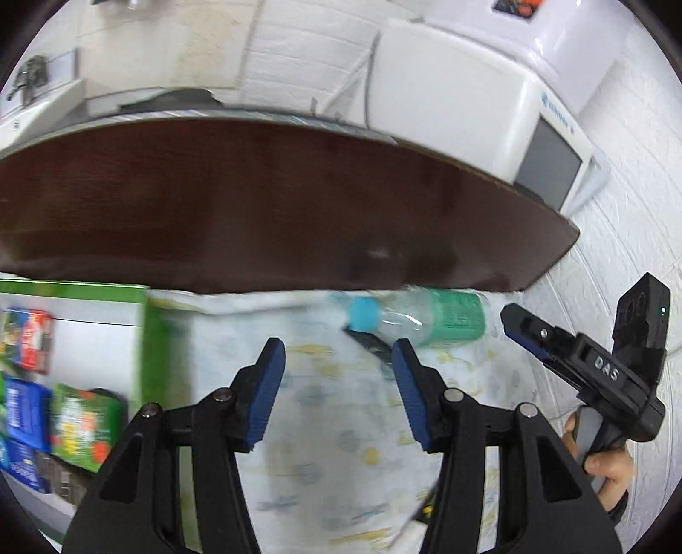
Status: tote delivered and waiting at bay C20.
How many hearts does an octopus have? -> Three
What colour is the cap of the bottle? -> Light blue
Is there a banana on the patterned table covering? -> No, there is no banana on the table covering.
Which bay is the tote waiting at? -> Bay C20
which one is more distant the surface at (355, 60) or the patterned cloth at (333, 426) -> surface at (355, 60)
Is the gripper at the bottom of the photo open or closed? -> Open
